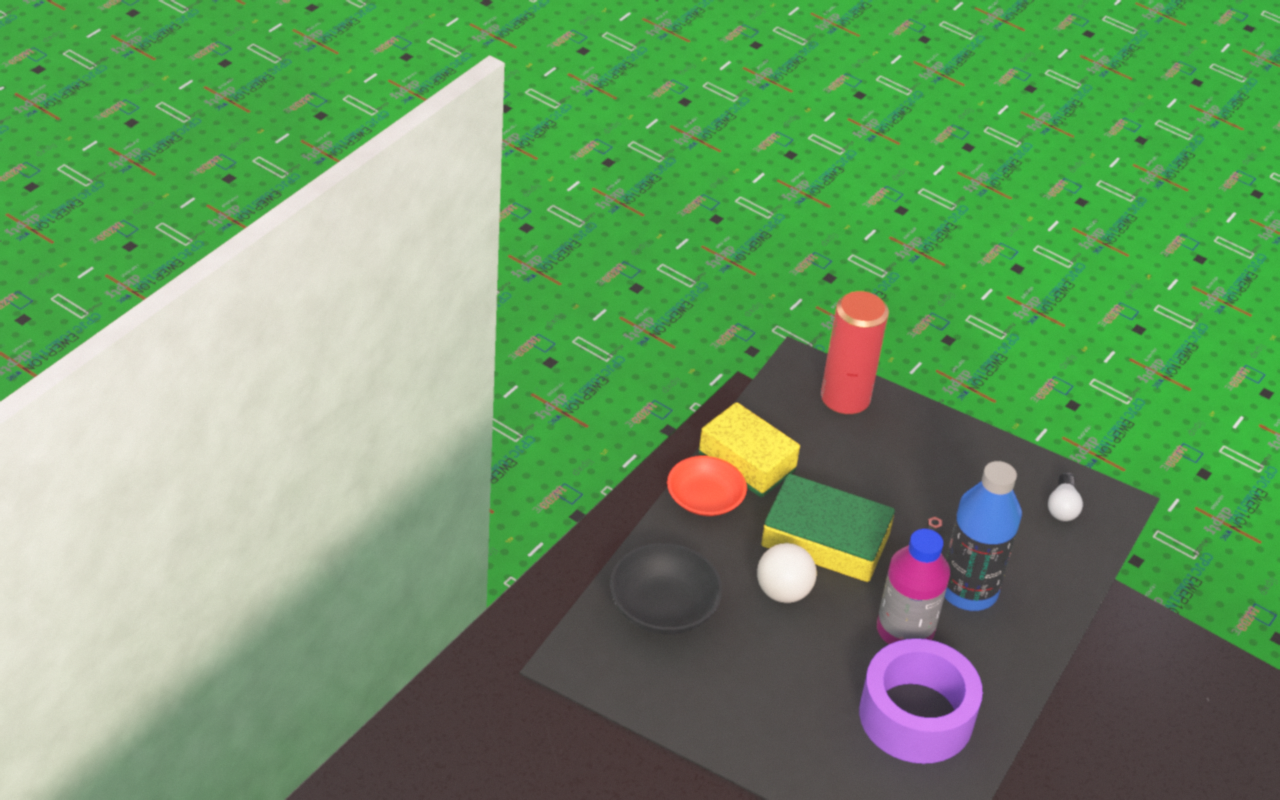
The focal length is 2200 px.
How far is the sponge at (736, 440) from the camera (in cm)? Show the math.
Real span: about 9.5 cm
Edge pixels: (710, 422), (786, 475)
Span in the image = sqrt((786 - 710)^2 + (475 - 422)^2) = 93 px
Depth = focal length * real span / span in the image = 2200 * 9.5 / 93 = 224.7 cm
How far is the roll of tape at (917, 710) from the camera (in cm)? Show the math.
Real span: about 11.5 cm
Edge pixels: (905, 760), (935, 642)
Span in the image = sqrt((935 - 905)^2 + (760 - 642)^2) = 122 px
Depth = focal length * real span / span in the image = 2200 * 11.5 / 122 = 207.4 cm
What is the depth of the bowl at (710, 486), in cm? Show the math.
Real span: about 7.9 cm
Edge pixels: (668, 486), (746, 486)
Span in the image = 746 - 668 = 78 px
Depth = focal length * real span / span in the image = 2200 * 7.9 / 78 = 222.8 cm
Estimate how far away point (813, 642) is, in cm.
209.9
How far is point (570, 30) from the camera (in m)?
4.061
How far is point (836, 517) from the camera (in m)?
2.166
